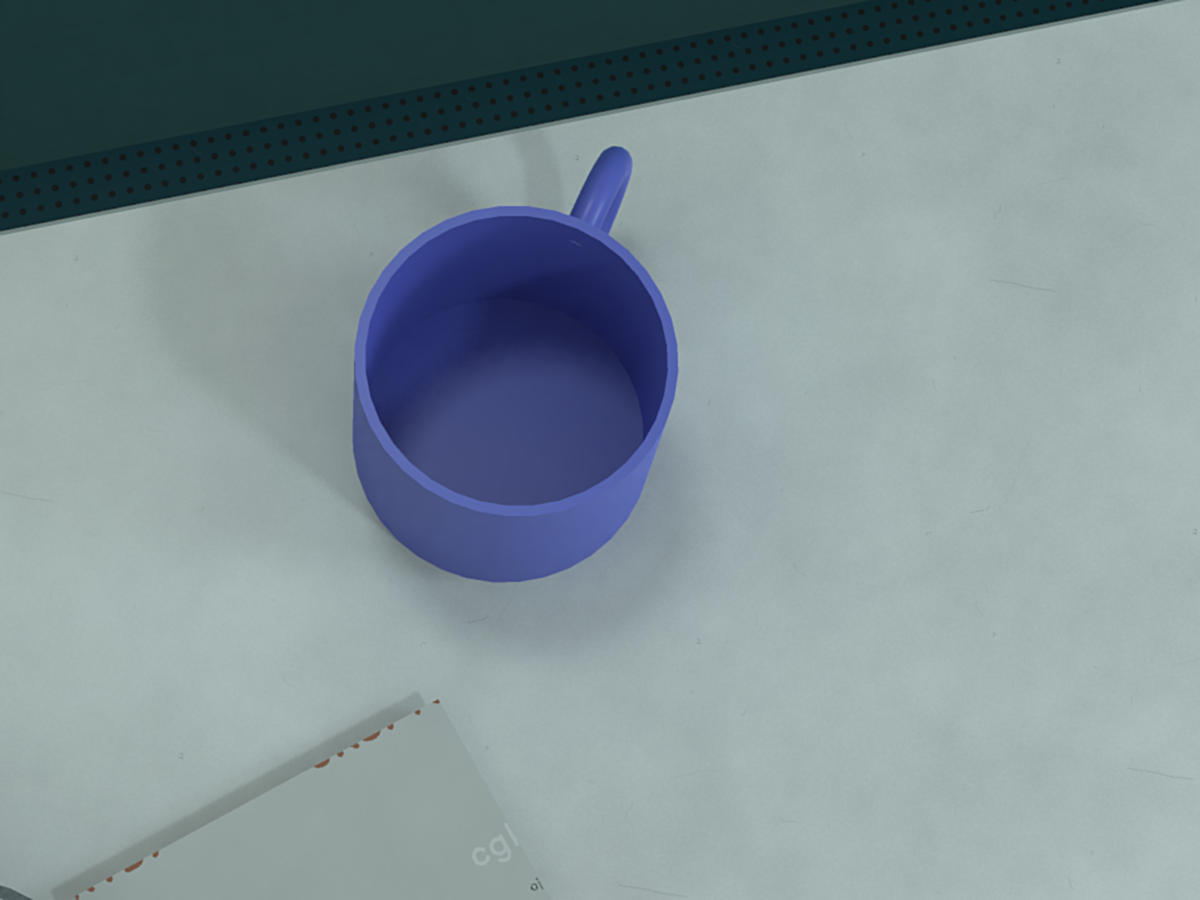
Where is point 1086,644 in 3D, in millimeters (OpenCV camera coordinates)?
(148, 59, 1035)

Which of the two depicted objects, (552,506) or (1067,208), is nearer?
(552,506)

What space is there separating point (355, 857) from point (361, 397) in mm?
139

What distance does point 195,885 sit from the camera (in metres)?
0.986

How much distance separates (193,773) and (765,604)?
0.587ft

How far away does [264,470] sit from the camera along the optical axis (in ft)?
3.379

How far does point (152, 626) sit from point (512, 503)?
0.114 meters

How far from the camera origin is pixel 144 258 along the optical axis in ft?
3.427

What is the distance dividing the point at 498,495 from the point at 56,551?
13.3 cm

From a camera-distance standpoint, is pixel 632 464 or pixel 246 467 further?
pixel 246 467

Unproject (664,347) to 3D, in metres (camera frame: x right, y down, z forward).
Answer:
(0.018, -0.029, 0.970)

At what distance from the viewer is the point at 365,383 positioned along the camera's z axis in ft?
3.132

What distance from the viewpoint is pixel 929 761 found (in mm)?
1022

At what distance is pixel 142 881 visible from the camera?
985 millimetres

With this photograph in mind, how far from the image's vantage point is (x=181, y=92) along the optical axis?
1.931 meters

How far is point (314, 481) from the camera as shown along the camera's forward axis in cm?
103.0

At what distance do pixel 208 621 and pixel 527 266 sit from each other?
142 millimetres

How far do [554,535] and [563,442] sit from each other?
0.065 metres

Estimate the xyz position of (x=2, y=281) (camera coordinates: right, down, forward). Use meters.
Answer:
(-0.182, -0.051, 1.039)

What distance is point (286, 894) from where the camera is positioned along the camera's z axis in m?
0.988

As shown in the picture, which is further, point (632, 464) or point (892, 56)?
point (892, 56)
